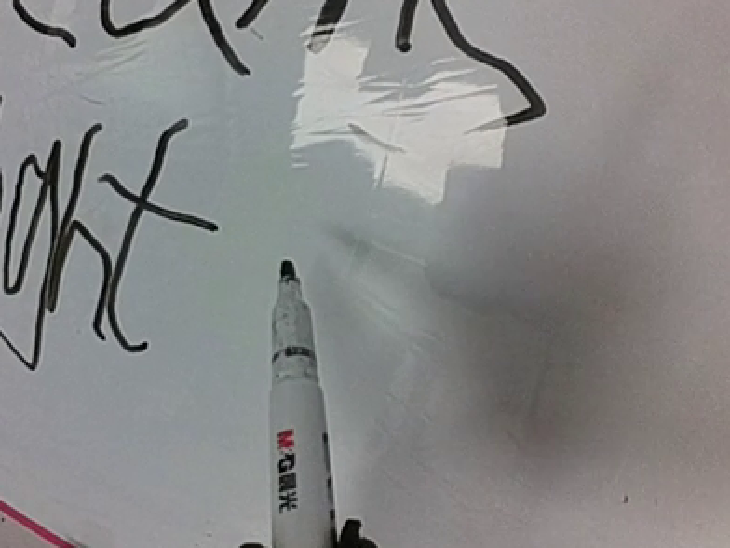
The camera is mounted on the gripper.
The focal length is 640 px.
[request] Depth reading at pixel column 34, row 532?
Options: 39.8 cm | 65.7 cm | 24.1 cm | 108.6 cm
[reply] 24.1 cm
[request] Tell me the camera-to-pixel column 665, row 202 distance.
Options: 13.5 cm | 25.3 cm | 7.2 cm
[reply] 13.5 cm
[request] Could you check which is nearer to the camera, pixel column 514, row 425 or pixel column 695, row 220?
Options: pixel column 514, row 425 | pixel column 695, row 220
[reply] pixel column 695, row 220
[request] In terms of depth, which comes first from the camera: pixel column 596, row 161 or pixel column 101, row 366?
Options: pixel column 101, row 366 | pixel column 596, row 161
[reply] pixel column 596, row 161
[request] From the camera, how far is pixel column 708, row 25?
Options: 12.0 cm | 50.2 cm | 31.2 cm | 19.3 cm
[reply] 12.0 cm
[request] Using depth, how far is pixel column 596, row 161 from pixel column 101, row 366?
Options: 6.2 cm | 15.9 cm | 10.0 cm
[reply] 15.9 cm
